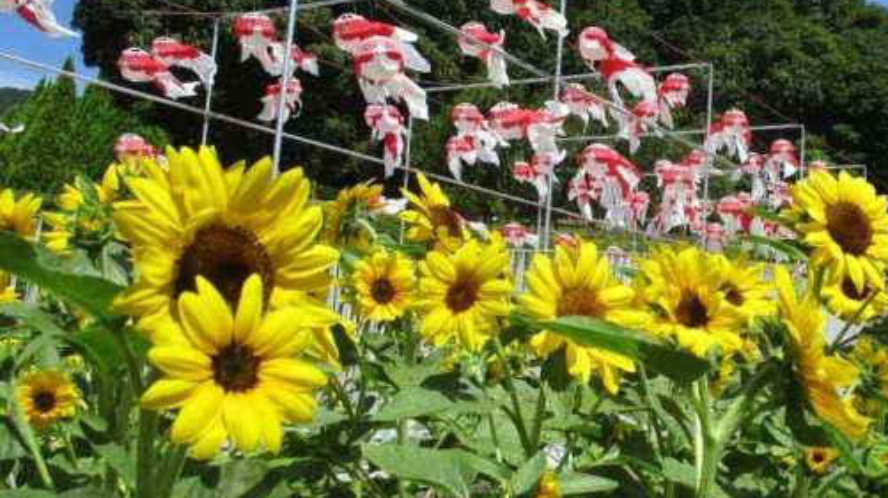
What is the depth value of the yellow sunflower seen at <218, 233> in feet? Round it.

4 ft.

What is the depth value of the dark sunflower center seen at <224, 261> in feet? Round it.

4 ft.

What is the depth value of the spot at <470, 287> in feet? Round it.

6 ft.

